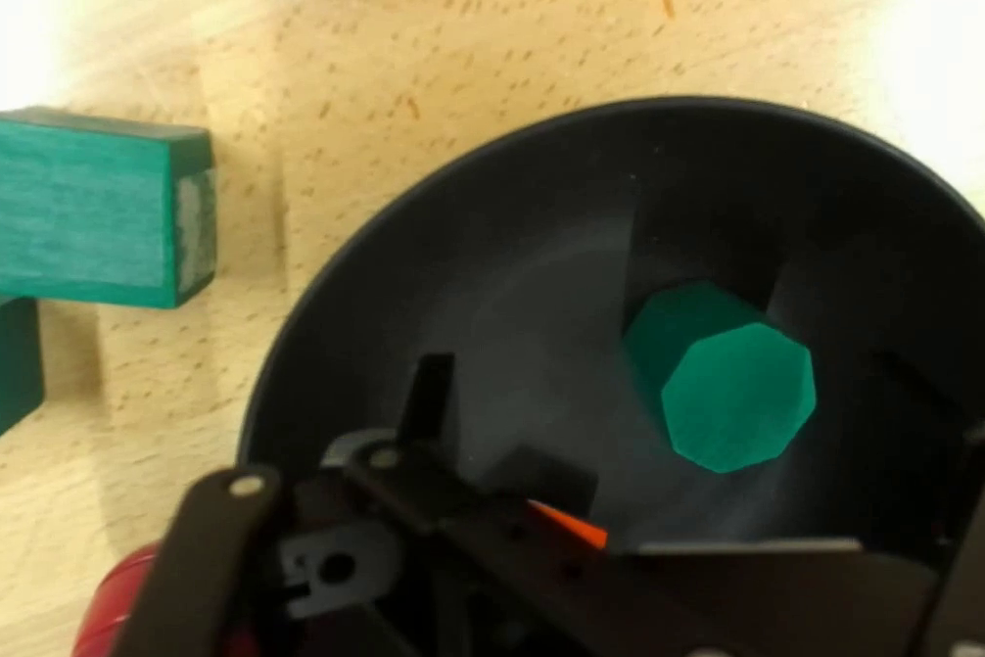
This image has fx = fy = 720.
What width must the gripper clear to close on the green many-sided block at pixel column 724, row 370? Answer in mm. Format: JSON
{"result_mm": 36}

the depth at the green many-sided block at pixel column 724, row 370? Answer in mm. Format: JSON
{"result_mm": 165}

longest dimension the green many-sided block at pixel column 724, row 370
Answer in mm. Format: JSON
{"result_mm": 51}

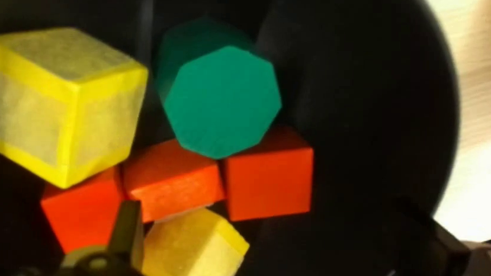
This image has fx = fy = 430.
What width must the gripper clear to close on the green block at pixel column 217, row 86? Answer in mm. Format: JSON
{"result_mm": 37}

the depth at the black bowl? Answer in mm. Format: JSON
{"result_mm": 145}

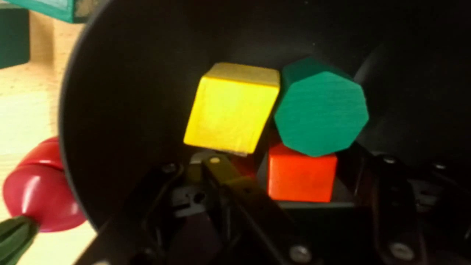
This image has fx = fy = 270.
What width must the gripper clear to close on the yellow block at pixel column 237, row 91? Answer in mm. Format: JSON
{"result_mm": 34}

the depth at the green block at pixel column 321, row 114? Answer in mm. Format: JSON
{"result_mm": 119}

